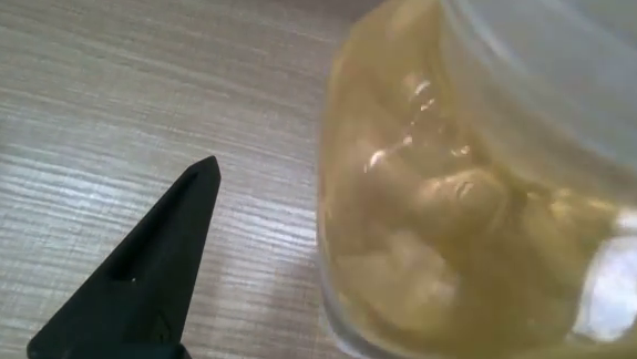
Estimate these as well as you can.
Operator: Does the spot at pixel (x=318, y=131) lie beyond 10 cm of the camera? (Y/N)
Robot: Y
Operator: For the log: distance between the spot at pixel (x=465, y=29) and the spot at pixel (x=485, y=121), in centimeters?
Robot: 7.3 cm
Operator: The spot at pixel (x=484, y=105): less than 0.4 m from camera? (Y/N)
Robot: Y
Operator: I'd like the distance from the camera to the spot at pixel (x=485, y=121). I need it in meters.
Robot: 0.252 m
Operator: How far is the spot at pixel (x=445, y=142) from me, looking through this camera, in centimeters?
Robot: 24.0 cm
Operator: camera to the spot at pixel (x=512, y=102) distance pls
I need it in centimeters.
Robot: 25.6 cm
